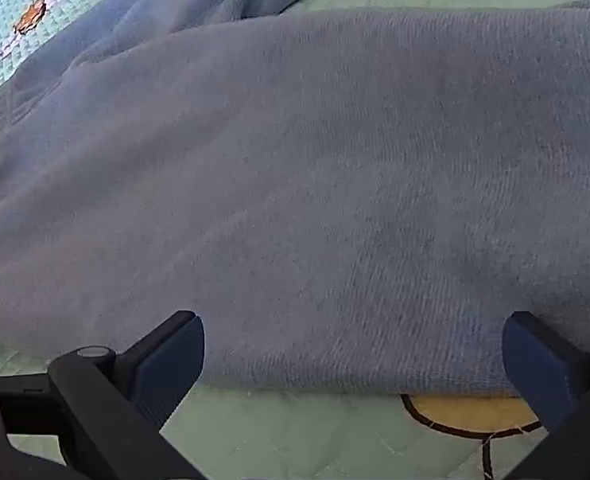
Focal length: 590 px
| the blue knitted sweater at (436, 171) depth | 0.183 meters. |
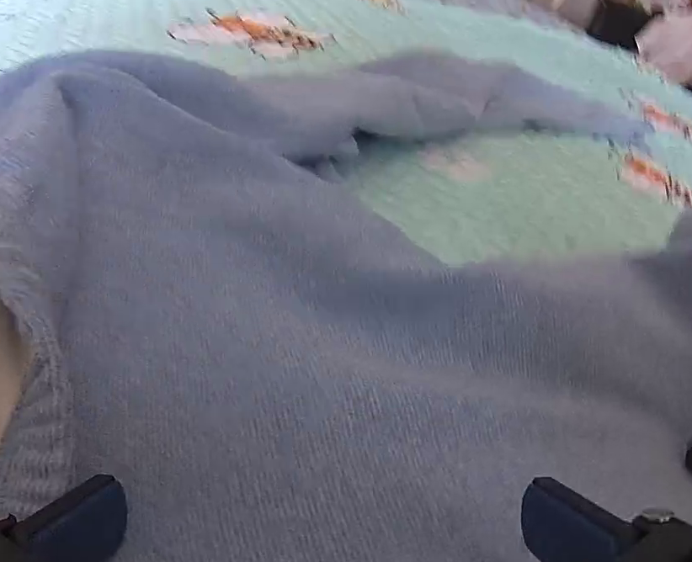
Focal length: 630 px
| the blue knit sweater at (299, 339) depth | 0.196 meters. |
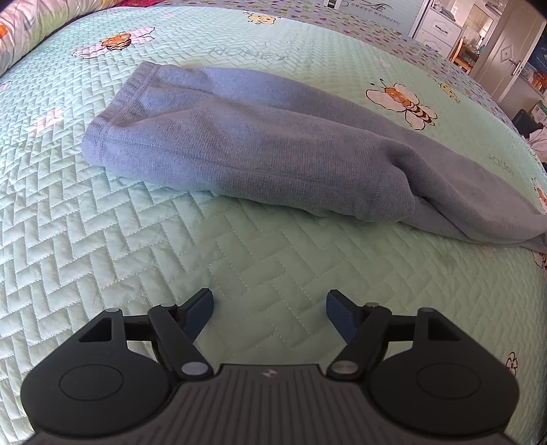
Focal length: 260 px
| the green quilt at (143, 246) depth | 0.160 meters. |
